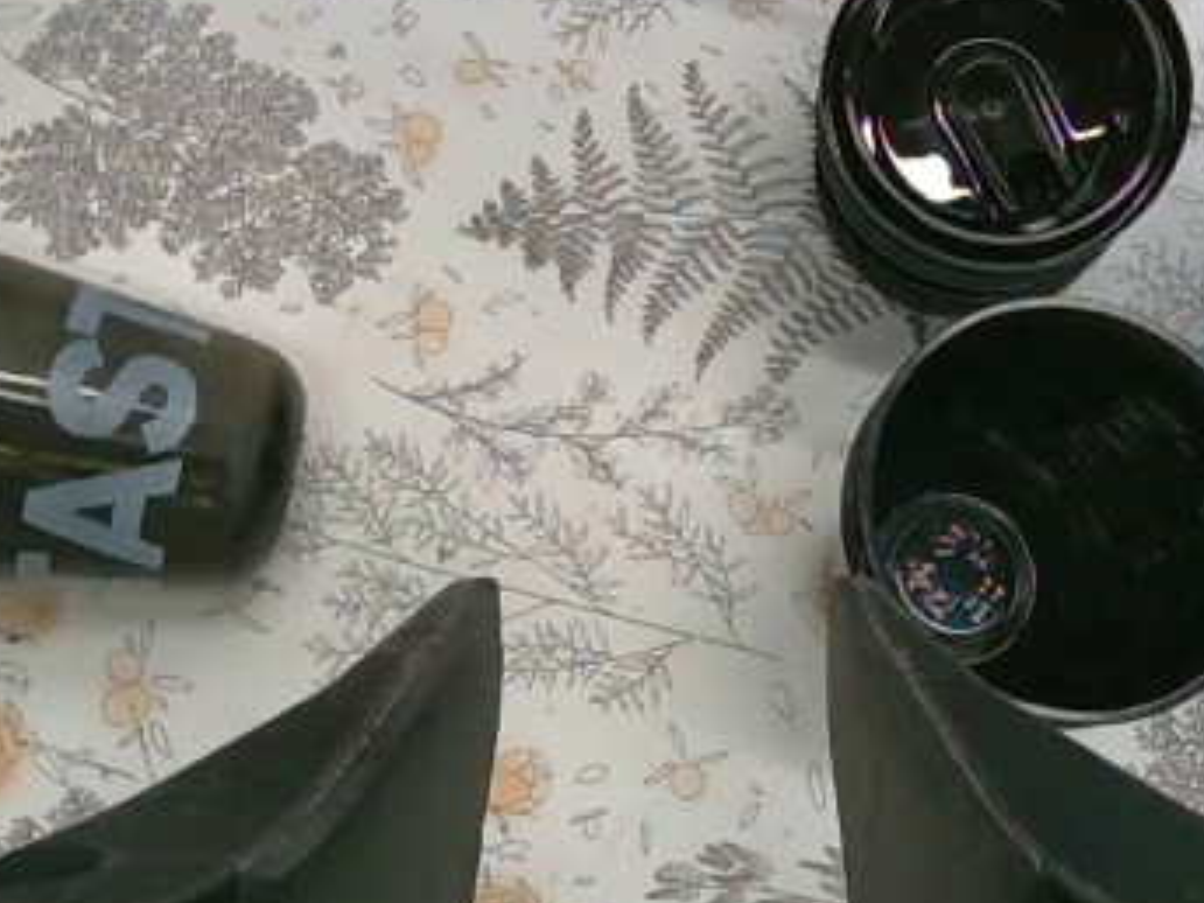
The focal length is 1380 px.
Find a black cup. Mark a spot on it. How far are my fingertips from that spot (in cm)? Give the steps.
Where the fingertips would meet: pixel (660, 616), depth: about 14.9 cm
Black cup: pixel (1009, 71), depth: about 35.2 cm
Ahead = object depth - fingertip depth = 35.2 - 14.9 = 20.3 cm
Right of the fingertips: about 8.8 cm
Down from the fingertips: about -11.3 cm
Straight-line distance = sqrt(ahead^2 + right^2 + down^2) = sqrt(20.3^2 + 8.8^2 + (-11.3)^2) = 24.8 cm
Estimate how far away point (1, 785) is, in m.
0.359
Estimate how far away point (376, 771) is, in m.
0.092
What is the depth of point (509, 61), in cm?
42.2
